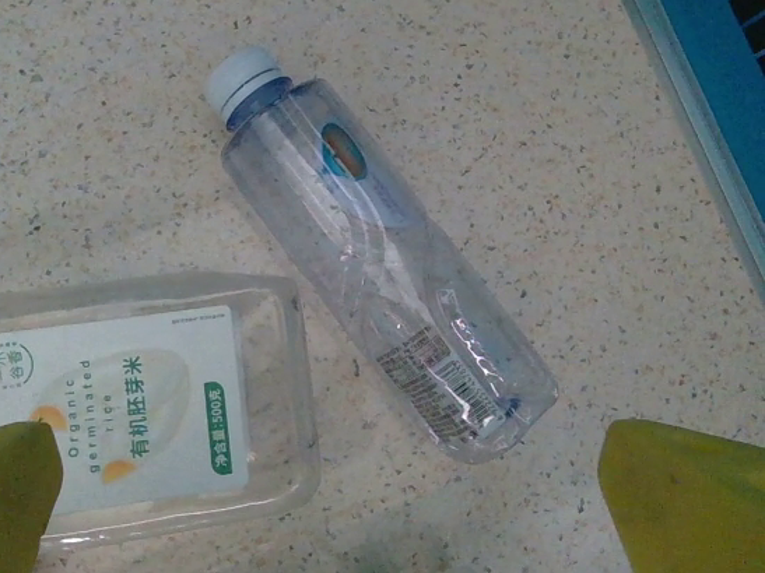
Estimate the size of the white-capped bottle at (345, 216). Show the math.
Actual size ≈ 17.9 cm
Opposite edges: (225, 60), (517, 440)
Size in pixels = √((517 − 225)² + (440 − 60)²) = 479 px
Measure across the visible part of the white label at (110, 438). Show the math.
Actual size ≈ 5.9 cm
Opposite edges: (96, 322), (119, 505)
Size in pixels = √((119 − 96)² + (505 − 322)²) = 184 px
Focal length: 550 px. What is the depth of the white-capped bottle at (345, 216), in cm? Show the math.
Depth = focal length × actual size / size in pixels = 550 × 17.9 / 479 = 20.6 cm
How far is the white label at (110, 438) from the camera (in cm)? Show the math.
Depth = focal length × actual size / size in pixels = 550 × 5.9 / 184 = 17.6 cm
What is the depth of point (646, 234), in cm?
26.6
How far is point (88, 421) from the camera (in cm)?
17.9
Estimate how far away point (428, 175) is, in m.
0.26
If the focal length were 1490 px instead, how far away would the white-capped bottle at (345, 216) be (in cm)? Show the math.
Depth = focal length × actual size / size in pixels = 1490 × 17.9 / 479 = 55.7 cm
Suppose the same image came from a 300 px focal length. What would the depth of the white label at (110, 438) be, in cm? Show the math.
Depth = focal length × actual size / size in pixels = 300 × 5.9 / 184 = 9.6 cm
